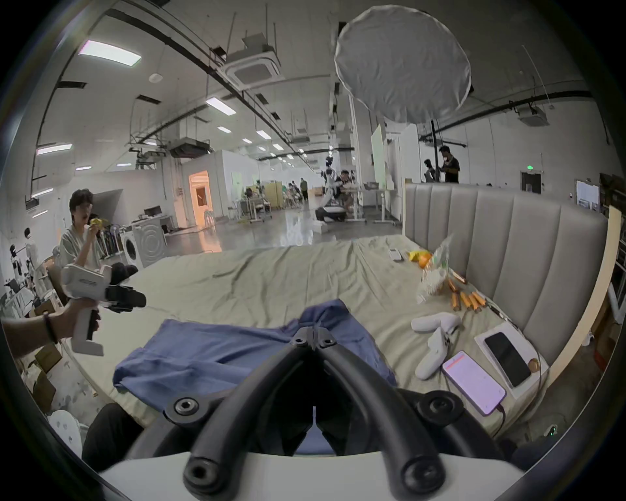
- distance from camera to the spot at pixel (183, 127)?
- Looks like 207.3 in.
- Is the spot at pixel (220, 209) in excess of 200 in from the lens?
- yes
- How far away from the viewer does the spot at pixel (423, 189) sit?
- The depth is 32.7 in.
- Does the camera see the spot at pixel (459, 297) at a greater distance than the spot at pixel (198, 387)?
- yes
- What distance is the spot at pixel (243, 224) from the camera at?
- Close to 218.9 in.
